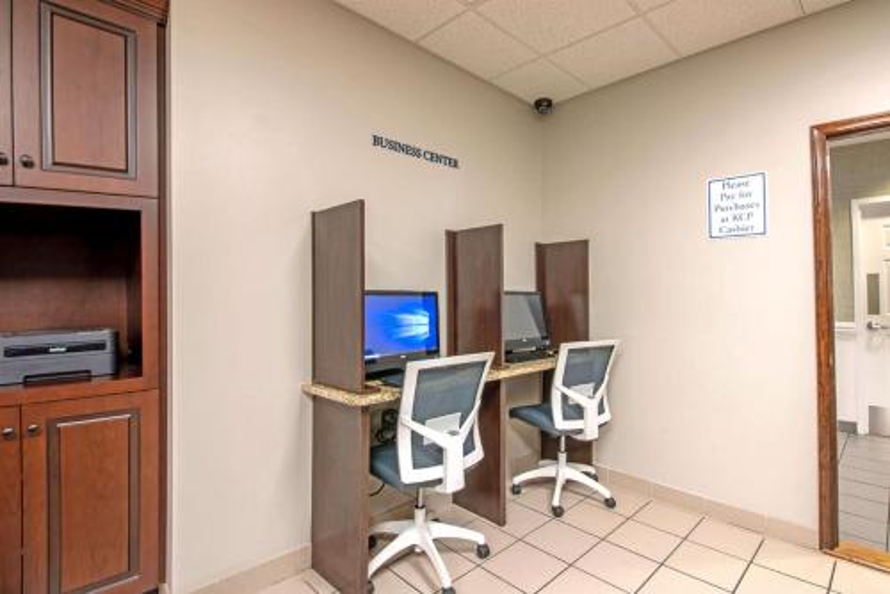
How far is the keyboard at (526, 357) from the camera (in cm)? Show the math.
Edge pixels: (504, 358), (553, 354)
Actual span: about 33.2 cm
Span in pixels = sqrt((553 - 504)^2 + (358 - 354)^2) = 49 px
Focal length: about 450 px
Distance from the camera = focal length * actual span / span in pixels = 450 * 33.2 / 49 = 304.9 cm
